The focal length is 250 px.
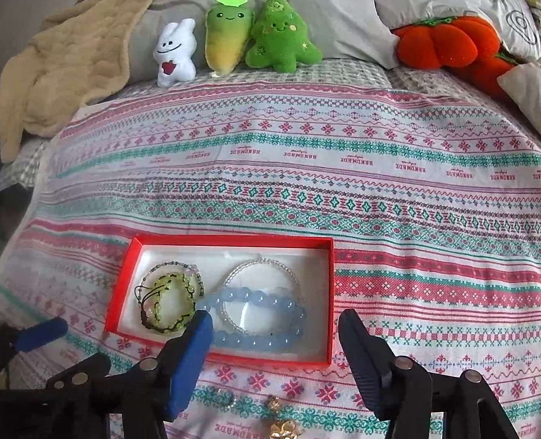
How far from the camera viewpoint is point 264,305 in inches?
7.03

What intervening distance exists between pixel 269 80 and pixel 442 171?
1.174 ft

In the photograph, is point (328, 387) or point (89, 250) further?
point (89, 250)

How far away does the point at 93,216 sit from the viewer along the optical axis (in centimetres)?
30.5

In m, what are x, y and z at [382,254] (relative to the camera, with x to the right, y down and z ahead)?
(0.104, 0.031, 0.219)

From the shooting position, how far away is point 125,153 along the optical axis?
386mm

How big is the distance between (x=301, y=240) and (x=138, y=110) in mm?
431

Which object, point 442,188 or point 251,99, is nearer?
point 442,188

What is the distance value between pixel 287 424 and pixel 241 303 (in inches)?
4.10

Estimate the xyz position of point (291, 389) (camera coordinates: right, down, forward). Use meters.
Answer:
(0.016, 0.132, 0.166)

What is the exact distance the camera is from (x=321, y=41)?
1.637 feet

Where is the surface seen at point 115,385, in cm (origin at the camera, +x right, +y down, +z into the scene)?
(-5.3, 5.3, 5.9)

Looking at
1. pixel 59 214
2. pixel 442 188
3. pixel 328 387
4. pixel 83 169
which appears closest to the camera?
pixel 328 387

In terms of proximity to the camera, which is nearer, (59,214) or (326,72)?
(59,214)

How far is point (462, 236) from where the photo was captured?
221mm

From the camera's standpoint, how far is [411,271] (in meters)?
0.20

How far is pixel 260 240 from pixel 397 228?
5.69 inches

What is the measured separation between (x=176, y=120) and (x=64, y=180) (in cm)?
27.1

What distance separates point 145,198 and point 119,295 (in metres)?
0.15

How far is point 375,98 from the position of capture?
331 mm

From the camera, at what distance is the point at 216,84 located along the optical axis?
1.371 feet

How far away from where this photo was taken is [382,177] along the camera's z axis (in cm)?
28.5

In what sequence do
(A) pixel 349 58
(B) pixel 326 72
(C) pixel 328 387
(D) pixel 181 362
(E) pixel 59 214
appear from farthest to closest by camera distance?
(A) pixel 349 58 → (B) pixel 326 72 → (E) pixel 59 214 → (C) pixel 328 387 → (D) pixel 181 362
